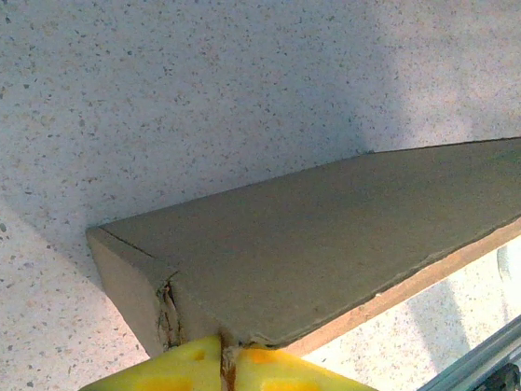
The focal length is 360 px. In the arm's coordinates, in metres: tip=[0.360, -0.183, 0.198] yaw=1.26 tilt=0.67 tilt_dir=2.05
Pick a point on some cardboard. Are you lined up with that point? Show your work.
Cardboard: at (176, 277)
Spot straight below the gripper: (177, 322)
Gap right in the picture ≈ 0.002 m
Gap up in the picture ≈ 0.014 m
Picture right, in the arm's axes = (cos(yaw), sin(yaw)) = (cos(1.26), sin(1.26)) = (0.306, 0.952)
Picture up, in the arm's axes = (-sin(yaw), cos(yaw)) = (-0.952, 0.306)
Move = gap right * picture right + gap up * picture up = 0.002 * (0.306, 0.952) + 0.014 * (-0.952, 0.306) = (-0.013, 0.006) m
Target = tip + move = (0.360, -0.183) + (-0.013, 0.006) = (0.347, -0.177) m
Distance to move = sqrt((-0.013)^2 + 0.006^2) = 0.014 m
Lined up (within 0.02 m)? 0.014 < 0.02, so yes
